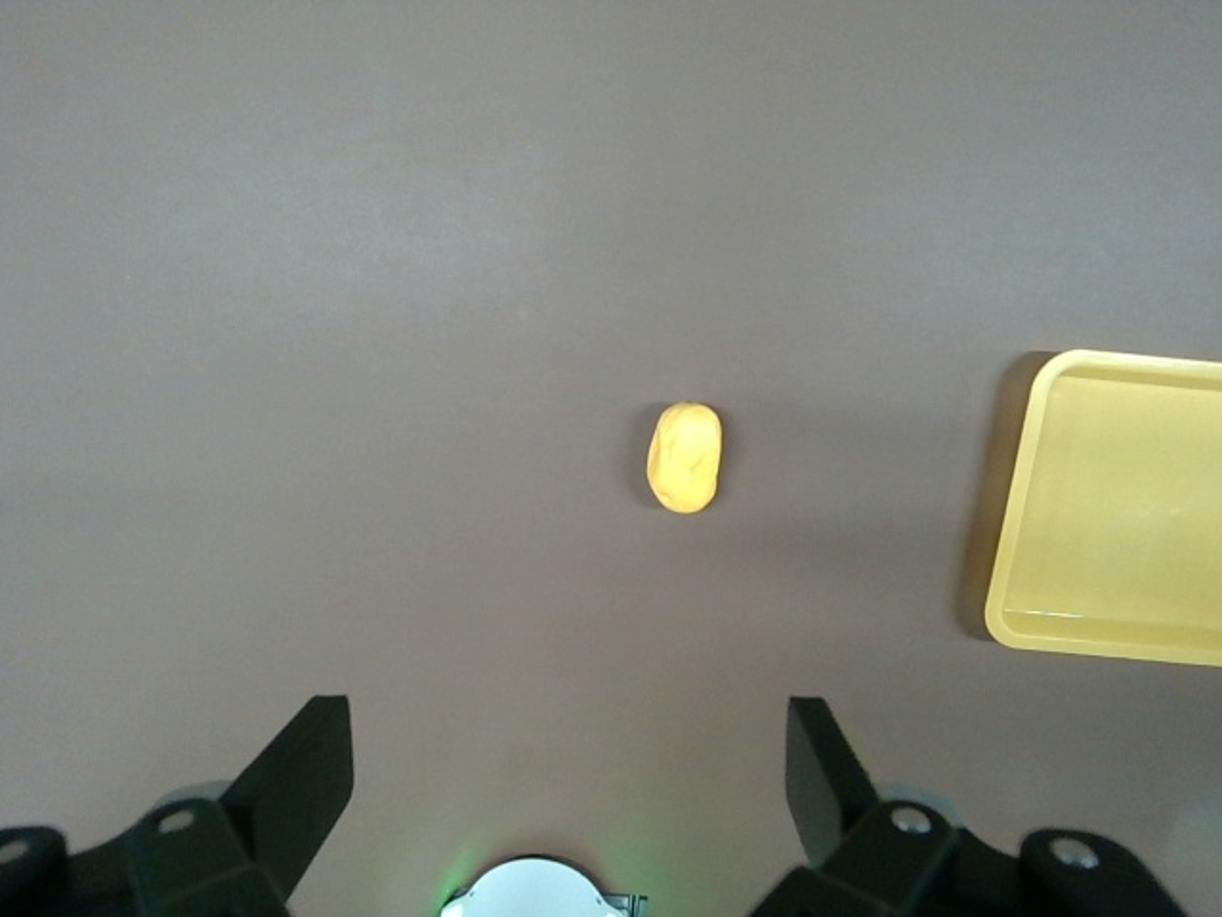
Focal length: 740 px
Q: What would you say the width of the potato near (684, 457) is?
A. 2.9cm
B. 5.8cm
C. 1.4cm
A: B
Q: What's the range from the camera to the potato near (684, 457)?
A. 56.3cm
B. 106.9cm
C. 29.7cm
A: A
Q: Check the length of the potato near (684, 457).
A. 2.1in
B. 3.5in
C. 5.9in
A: B
